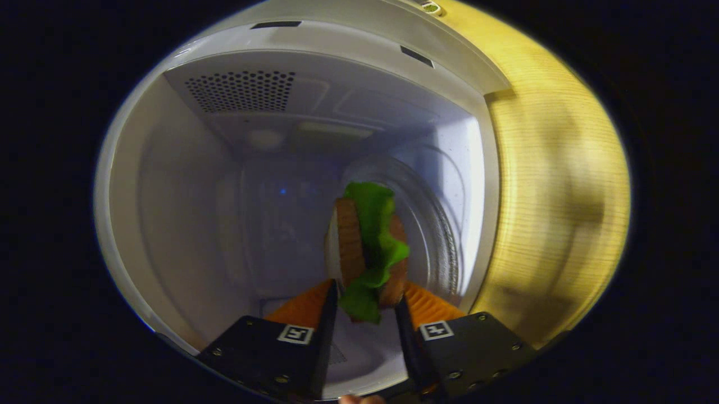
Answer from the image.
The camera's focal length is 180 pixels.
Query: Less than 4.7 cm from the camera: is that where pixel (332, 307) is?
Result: no
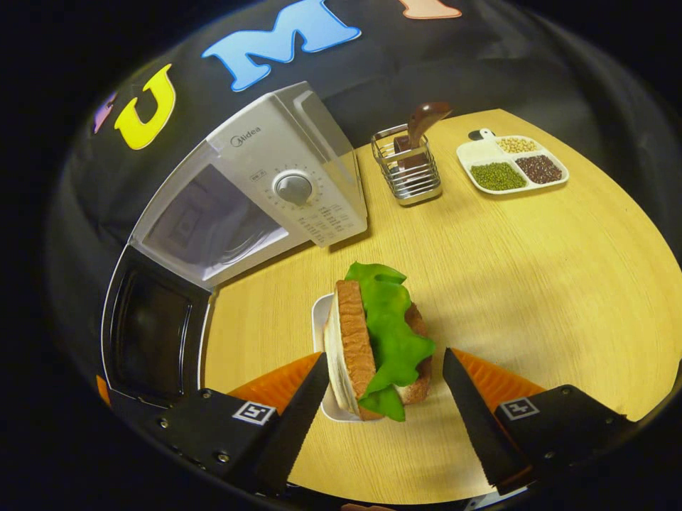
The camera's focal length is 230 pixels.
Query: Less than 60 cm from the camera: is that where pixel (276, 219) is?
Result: yes
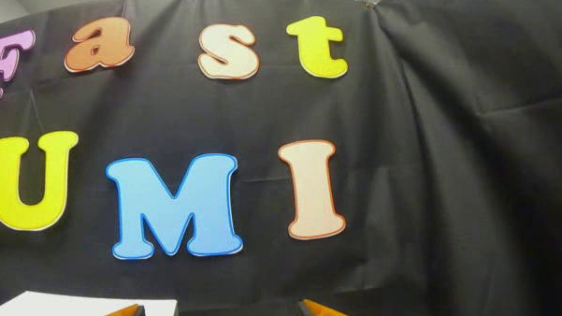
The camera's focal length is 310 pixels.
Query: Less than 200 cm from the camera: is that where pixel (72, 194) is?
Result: yes
